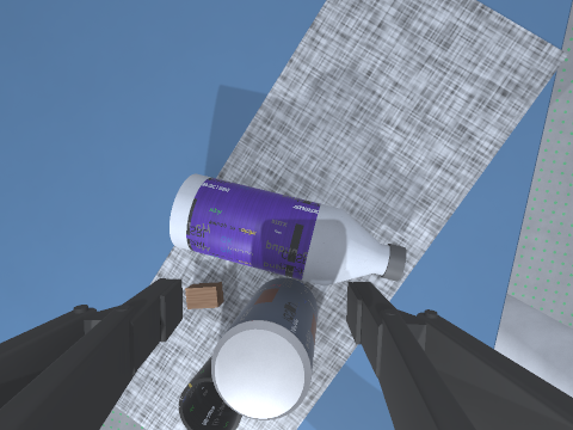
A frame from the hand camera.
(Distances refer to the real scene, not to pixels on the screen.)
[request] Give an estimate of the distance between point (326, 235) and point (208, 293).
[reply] 13.9 centimetres
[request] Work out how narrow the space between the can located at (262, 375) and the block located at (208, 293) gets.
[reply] 3.0 centimetres
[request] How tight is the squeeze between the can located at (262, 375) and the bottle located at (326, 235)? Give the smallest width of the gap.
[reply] 1.0 centimetres
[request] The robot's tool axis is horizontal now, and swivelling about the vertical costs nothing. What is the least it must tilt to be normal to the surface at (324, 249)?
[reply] 87°
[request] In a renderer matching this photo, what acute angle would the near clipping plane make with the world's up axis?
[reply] 82°
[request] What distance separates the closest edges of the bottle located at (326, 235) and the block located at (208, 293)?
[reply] 3.5 centimetres
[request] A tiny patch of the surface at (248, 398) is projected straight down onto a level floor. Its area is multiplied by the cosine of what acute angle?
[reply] 0°
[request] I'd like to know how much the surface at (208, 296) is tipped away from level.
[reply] 0°
